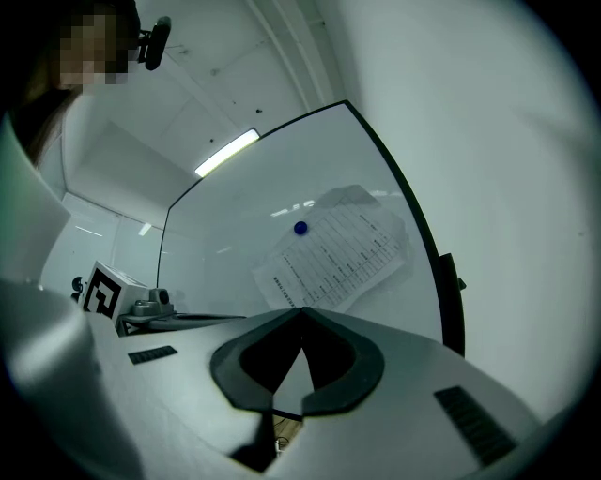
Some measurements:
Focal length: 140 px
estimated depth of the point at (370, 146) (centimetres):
29.6
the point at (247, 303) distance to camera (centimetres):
30.9
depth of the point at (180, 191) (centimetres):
254.6
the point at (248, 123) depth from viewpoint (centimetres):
189.6
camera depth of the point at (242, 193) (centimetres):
42.9
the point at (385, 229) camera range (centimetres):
23.5
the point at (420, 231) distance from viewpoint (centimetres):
21.0
